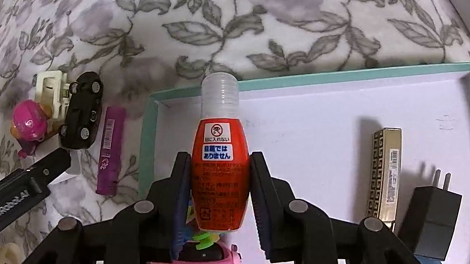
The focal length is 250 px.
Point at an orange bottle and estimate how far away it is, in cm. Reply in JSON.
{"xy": [220, 174], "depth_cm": 10.5}
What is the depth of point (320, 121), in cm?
17.4
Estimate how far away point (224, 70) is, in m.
0.203
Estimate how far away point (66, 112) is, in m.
0.225
